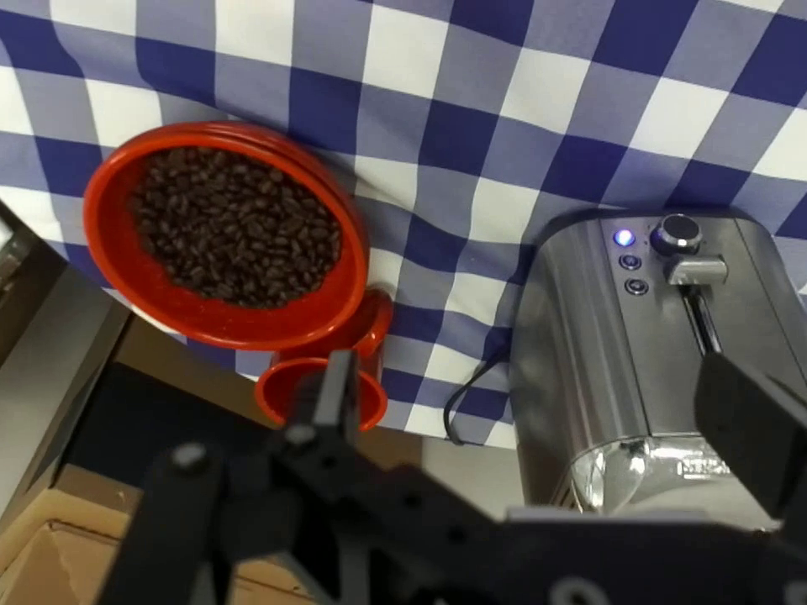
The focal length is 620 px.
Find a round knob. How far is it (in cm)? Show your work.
Location: (675, 236)
Endpoints: (650, 236), (700, 232)
Apparent size = √((700 − 650)² + (236 − 232)²) = 50 px
Actual size ≈ 2.7 cm
Depth = focal length × actual size ÷ apparent size = 620 × 2.7 ÷ 50 = 33.5 cm
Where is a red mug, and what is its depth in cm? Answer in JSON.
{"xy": [361, 333], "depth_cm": 44.0}
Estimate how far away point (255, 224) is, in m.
0.38
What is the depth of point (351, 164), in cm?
37.8
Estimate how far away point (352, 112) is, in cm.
35.4
